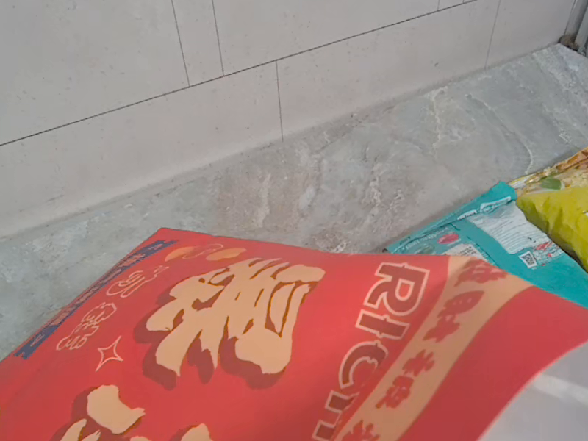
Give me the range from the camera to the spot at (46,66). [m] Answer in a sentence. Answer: In this image, the depth of the spot at (46,66) is roughly 0.447m.
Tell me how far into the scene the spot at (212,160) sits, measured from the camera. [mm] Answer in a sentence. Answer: The spot at (212,160) appears at a camera distance of 560mm.
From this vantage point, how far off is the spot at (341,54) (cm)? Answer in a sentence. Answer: Seen from the camera, the spot at (341,54) lies at a depth of 56.7cm.
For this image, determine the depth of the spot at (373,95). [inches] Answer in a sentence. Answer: The spot at (373,95) sits 24.2in from the camera.
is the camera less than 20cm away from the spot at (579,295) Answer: Nope
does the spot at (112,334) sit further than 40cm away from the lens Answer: Nope
